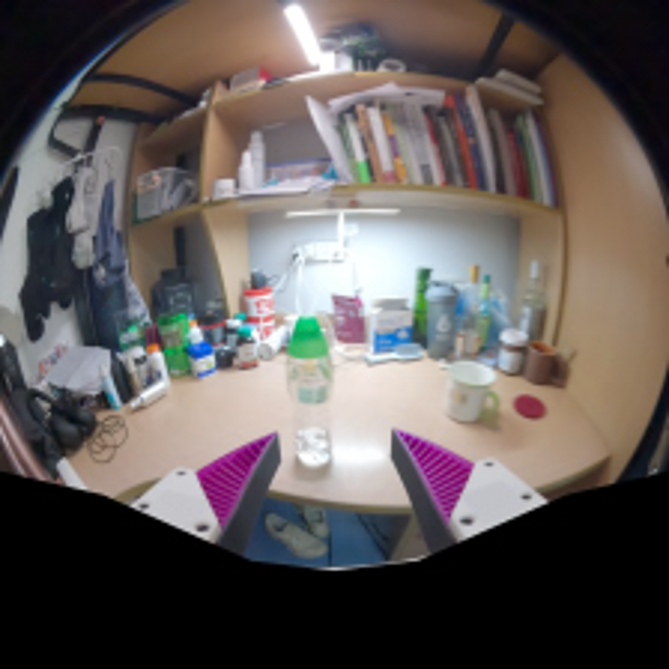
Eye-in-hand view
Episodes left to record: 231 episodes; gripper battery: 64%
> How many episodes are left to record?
231 episodes
> Point (222, 153) vs the pale wooden desk @ (374, 443), which is nearer the lens?
The pale wooden desk @ (374, 443).
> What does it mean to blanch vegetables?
Boil briefly, then cool in ice water
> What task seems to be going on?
Picking up or placing a bottle
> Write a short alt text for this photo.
A two-fingered gripper faces a cluttered wooden desk with shelves of books above it.
> Estimate, in the real 3D scene, the distance from the pale wooden desk @ (374, 443) to point (237, 536). No need to be exact.
Best guess: 0.38 meters.
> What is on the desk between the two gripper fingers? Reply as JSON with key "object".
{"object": "clear bottle with a green cap"}
